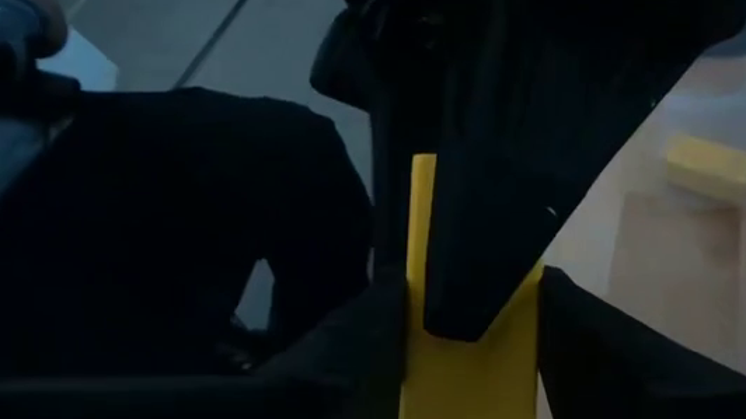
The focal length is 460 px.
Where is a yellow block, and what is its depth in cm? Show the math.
Position in the image: (711, 167)
Opposite edges: (703, 194), (717, 144)
Span in pixels = √((717 − 703)² + (194 − 144)²) = 52 px
Real span ≈ 4.0 cm
Depth = focal length × real span ÷ span in pixels = 460 × 4.0 ÷ 52 = 35.4 cm
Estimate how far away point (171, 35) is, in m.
2.222
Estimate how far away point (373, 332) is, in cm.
7.0
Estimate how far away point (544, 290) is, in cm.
9.0
